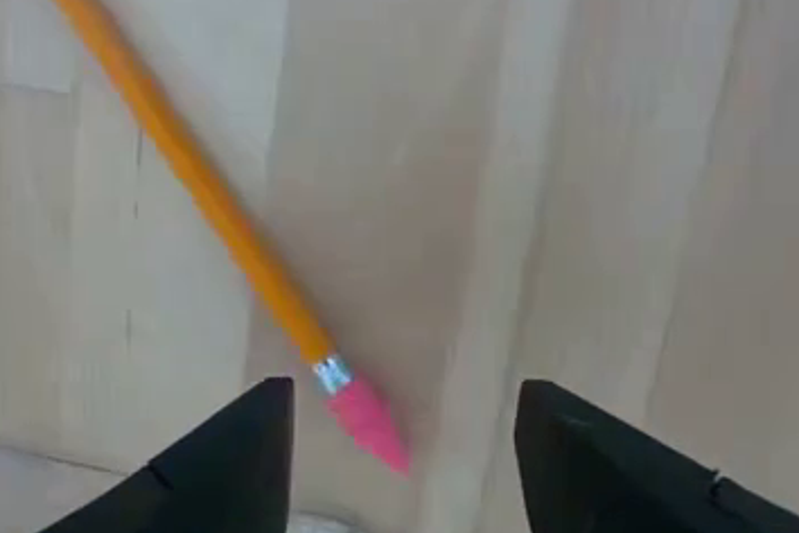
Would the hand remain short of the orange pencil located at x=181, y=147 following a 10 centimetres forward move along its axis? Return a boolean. false
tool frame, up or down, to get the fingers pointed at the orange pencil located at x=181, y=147 up
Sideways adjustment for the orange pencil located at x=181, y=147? left: 47 millimetres
